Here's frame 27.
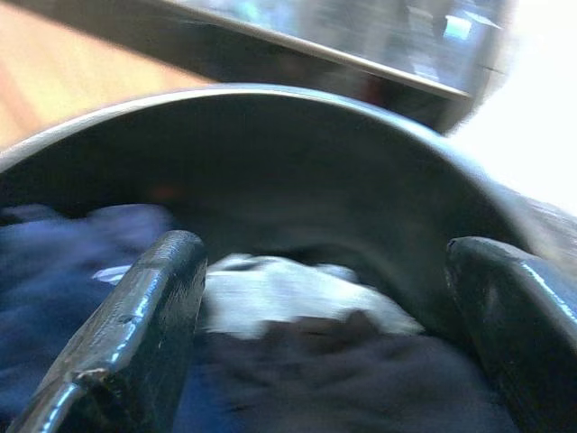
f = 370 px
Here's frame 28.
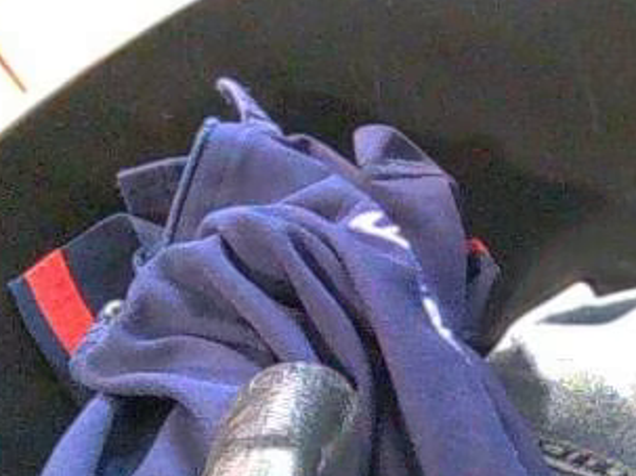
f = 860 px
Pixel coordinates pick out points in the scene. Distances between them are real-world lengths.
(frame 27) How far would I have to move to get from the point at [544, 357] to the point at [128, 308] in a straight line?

My estimate is 7.3 cm.

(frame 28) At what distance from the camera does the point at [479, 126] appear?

The depth is 26.3 cm.

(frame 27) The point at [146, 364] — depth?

6.2 cm.

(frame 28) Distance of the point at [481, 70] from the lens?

The camera is 25.2 cm from the point at [481, 70].

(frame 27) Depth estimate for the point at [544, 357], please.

About 6.5 cm.

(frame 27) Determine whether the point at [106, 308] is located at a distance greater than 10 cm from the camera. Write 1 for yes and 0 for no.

0

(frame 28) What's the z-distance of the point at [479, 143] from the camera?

Roughly 26.6 cm.

